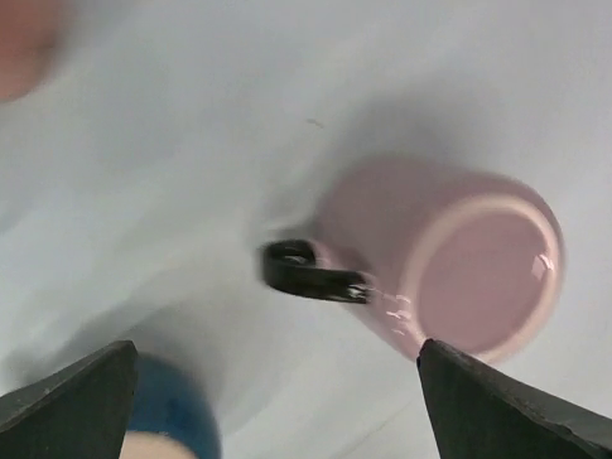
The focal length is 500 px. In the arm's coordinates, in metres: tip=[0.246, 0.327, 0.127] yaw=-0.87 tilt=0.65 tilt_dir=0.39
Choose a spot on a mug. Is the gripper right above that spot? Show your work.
Mug: pixel (435, 251)
Where the gripper would land: (229, 267)
Gap right in the image ≈ 0.066 m
Gap up in the image ≈ 0.021 m
Image right, in the arm's axes = (cos(yaw), sin(yaw)) = (cos(-0.87), sin(-0.87)) = (0.645, -0.764)
Image up, in the arm's axes = (-sin(yaw), cos(yaw)) = (0.764, 0.645)
Move = gap right · image right + gap up · image up = 0.066 · (0.645, -0.764) + 0.021 · (0.764, 0.645) = (0.059, -0.037) m
Goal = tip + move = (0.246, 0.327) + (0.059, -0.037) = (0.305, 0.290) m
Length of the move = √(0.059² + (-0.037)²) = 0.070 m
Lined up (within 0.02 m)? 0.070 ≥ 0.02, so no
